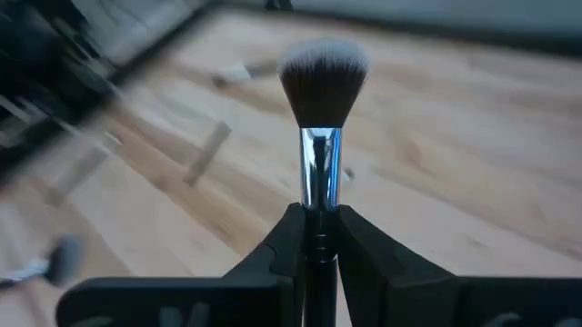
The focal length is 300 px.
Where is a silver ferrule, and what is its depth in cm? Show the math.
Position in the image: (320, 139)
Edges: (321, 128), (321, 210)
Apparent size = 210 - 128 = 82 px
True size ≈ 2.6 cm
Depth = focal length * true size / apparent size = 300 * 2.6 / 82 = 9.5 cm
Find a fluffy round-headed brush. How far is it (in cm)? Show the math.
Position in the image: (324, 66)
Edges: (282, 83), (363, 83)
Apparent size = 363 - 282 = 81 px
True size ≈ 2.5 cm
Depth = focal length * true size / apparent size = 300 * 2.5 / 81 = 9.3 cm
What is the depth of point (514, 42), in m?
0.39
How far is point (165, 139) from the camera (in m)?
0.47
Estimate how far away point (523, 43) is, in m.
0.38
